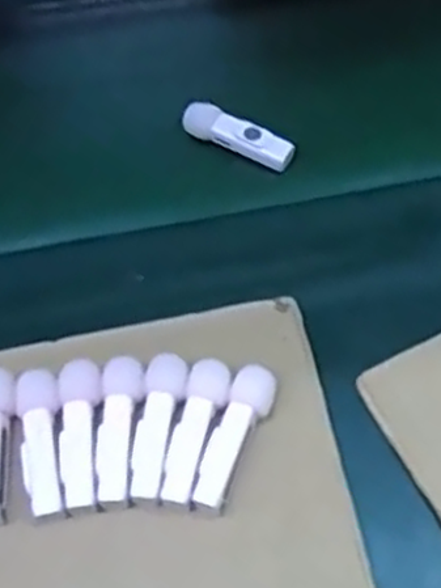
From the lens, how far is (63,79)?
1.726 ft

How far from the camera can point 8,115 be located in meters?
0.520

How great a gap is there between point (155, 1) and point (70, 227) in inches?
6.60

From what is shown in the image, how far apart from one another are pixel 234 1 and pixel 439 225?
212 mm

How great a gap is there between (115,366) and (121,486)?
53 millimetres

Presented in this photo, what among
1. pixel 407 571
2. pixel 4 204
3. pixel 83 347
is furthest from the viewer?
pixel 4 204

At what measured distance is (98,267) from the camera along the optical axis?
0.454 meters

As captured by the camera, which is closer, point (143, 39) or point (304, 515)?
point (304, 515)

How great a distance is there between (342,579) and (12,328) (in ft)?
0.642

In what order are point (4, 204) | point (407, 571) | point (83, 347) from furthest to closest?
point (4, 204) → point (83, 347) → point (407, 571)

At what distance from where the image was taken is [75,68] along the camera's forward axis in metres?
0.530

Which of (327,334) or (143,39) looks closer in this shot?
(327,334)

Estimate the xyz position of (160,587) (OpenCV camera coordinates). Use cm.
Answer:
(-2.4, 11.7, 37.7)

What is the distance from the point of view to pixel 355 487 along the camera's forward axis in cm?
39.3

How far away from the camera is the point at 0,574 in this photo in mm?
383

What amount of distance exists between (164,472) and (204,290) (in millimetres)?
98

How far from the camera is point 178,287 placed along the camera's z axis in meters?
0.446

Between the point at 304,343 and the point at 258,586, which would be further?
the point at 304,343

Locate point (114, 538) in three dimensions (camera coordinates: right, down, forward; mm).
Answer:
(-43, 100, 385)

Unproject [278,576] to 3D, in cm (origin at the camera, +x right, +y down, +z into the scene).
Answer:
(2.4, 11.5, 37.9)

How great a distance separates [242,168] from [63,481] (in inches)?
7.66

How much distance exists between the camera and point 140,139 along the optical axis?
19.73 inches

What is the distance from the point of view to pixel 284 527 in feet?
1.270
